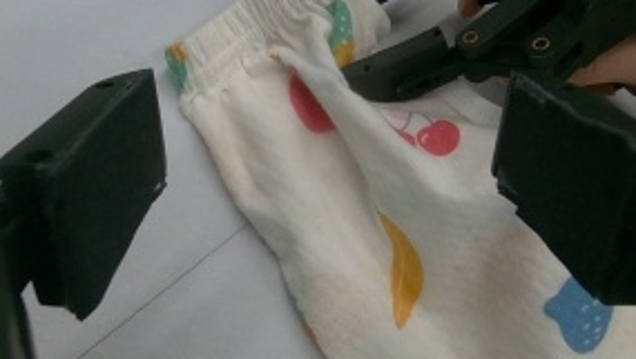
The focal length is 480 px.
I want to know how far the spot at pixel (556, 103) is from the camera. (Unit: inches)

3.6 in

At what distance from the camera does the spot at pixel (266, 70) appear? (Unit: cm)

18.3 cm

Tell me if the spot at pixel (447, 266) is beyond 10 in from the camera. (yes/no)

no

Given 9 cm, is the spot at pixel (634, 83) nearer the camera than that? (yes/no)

no

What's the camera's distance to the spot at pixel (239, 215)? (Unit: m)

0.164 m

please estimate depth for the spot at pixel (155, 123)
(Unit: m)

0.098 m

